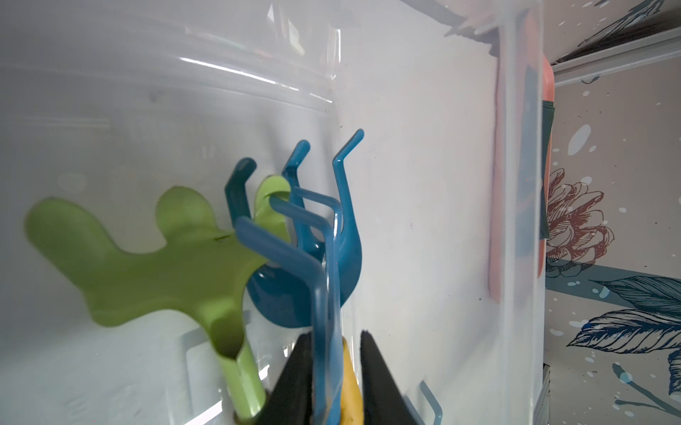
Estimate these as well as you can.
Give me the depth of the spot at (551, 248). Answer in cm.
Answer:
63.0 cm
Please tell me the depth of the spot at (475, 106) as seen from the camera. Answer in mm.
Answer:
282 mm
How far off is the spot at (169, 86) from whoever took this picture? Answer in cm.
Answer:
9.5 cm
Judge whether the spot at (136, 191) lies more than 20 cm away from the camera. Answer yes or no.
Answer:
No
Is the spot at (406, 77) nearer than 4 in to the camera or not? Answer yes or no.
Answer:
No
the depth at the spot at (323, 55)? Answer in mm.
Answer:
142 mm
